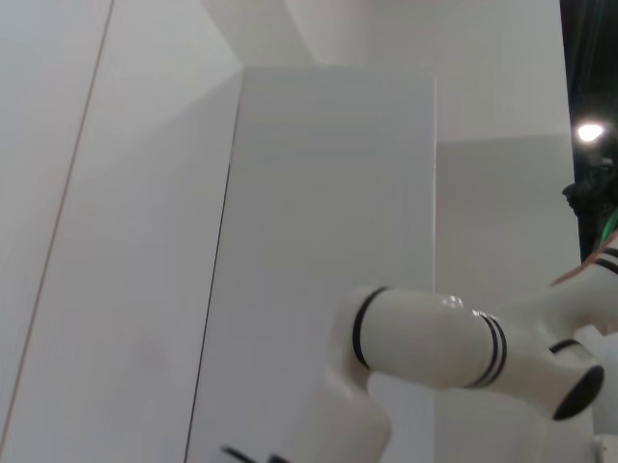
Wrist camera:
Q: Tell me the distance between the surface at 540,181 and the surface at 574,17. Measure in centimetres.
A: roughly 260 cm
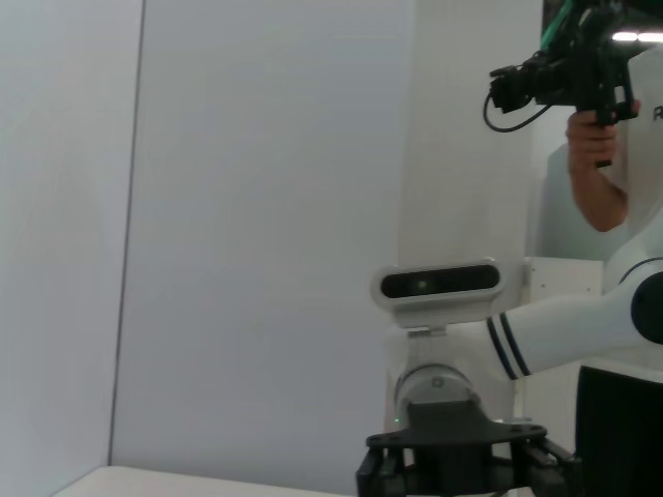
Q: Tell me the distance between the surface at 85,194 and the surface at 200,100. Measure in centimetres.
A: roughly 23 cm
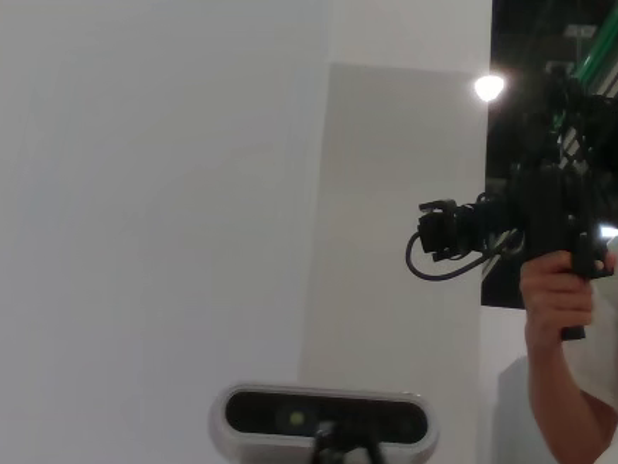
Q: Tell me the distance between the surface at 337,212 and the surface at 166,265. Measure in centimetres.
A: roughly 115 cm
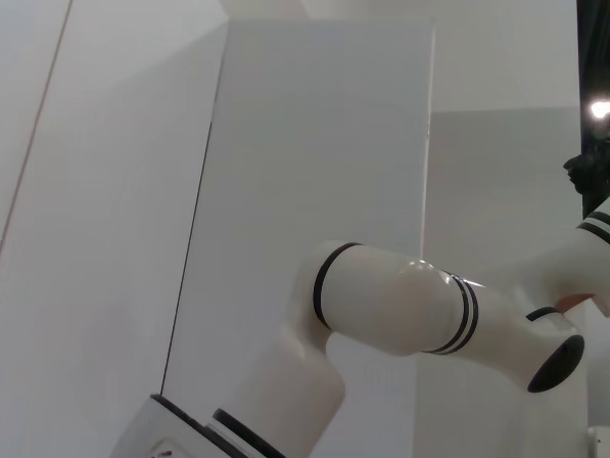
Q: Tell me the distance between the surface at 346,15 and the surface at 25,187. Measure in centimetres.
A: roughly 174 cm
